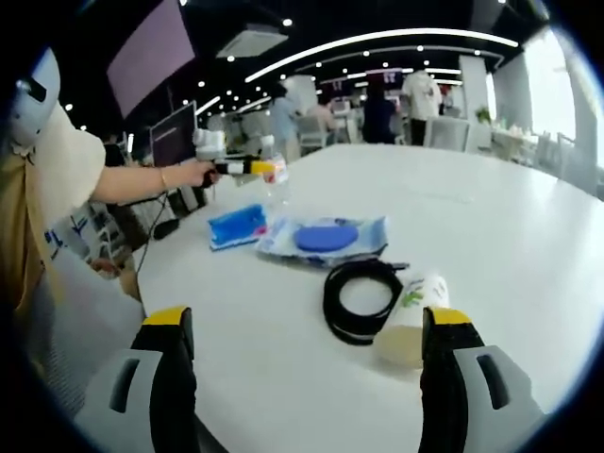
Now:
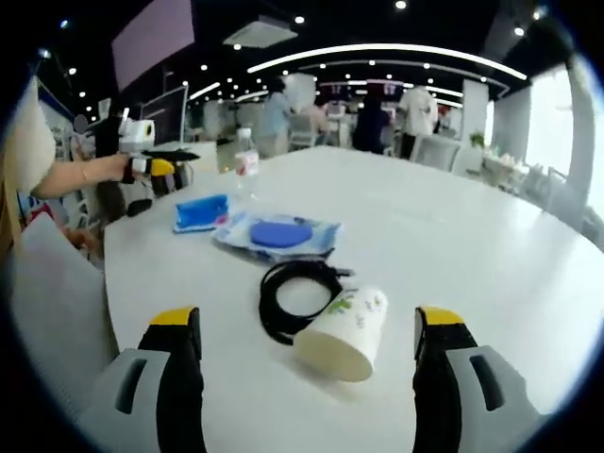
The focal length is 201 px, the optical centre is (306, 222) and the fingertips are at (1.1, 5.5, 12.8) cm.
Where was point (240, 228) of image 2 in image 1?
[283, 237]
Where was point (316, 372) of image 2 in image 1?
[402, 367]
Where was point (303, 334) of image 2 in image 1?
[384, 331]
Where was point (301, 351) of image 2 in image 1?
[383, 349]
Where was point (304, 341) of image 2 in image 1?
[386, 337]
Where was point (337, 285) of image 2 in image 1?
[396, 280]
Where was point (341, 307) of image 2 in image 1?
[414, 299]
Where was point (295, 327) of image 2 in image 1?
[367, 327]
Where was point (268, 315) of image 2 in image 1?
[336, 320]
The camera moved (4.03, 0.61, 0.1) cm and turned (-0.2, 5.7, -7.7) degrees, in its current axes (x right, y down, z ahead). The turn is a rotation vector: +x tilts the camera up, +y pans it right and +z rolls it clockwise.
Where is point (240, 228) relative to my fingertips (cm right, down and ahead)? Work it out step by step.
Match in image 1: (283, 237)
Lens distortion: too large to triangulate
Estimated depth ≈ 35.1 cm
Right of the camera ≈ -12.0 cm
Down from the camera ≈ 1.1 cm
From the fingertips = (right, down, depth) - fingertips = (-12.0, 1.1, 35.1) - (1.1, 5.5, 12.8) = (-13.1, -4.4, 22.3) cm
Between the fingers? no
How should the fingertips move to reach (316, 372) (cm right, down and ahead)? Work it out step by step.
Match in image 1: (402, 367)
Lens distortion: too large to triangulate
Estimated depth ≈ 14.9 cm
Right of the camera ≈ 1.0 cm
Down from the camera ≈ 14.0 cm
From the fingertips = (right, down, depth) - fingertips = (1.0, 14.0, 14.9) - (1.1, 5.5, 12.8) = (-0.1, 8.5, 2.1) cm
Between the fingers? no
